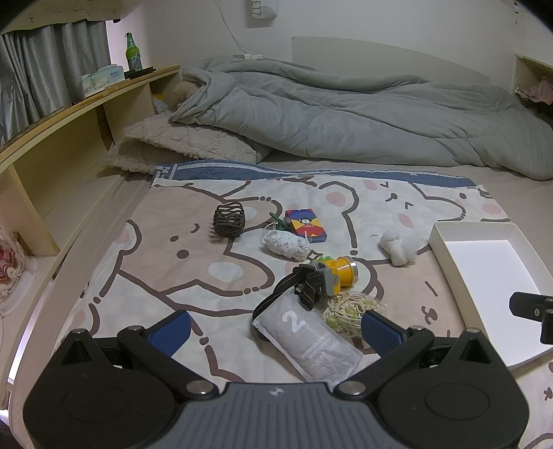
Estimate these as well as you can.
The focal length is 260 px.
Q: How far away from the viewer does the spot at (380, 115) sit? Report lengths in m. Answer in a sentence.
A: From where the picture was taken, the spot at (380, 115) is about 0.725 m away.
Q: How far away from the viewer does the spot at (101, 324) sit? Report lengths in m. Answer in a sentence.
A: From where the picture was taken, the spot at (101, 324) is about 0.331 m away.
Q: How far away from the viewer does the spot at (148, 134) sit? Report lengths in m. Answer in a sentence.
A: From where the picture was taken, the spot at (148, 134) is about 0.610 m away.
Q: How far away from the viewer does the spot at (315, 329) sit? Report lengths in m. Answer in a sentence.
A: From where the picture was taken, the spot at (315, 329) is about 0.315 m away.
Q: How far away from the viewer does the spot at (484, 262) sit? Report lengths in m. Answer in a sentence.
A: From where the picture was taken, the spot at (484, 262) is about 0.412 m away.
Q: How far away from the viewer does the spot at (165, 82) sit? Report lengths in m. Answer in a sentence.
A: From where the picture was taken, the spot at (165, 82) is about 1.003 m away.
Q: Check whether the distance from the camera to the spot at (472, 354) exceeds 0.033 m. (Y/N)
A: Y
Q: Could you tell me how far apart the spot at (380, 115) and the spot at (101, 324) really are? Report lengths in m. Answer in a sentence.
A: Between the spot at (380, 115) and the spot at (101, 324), the distance is 0.936 m.
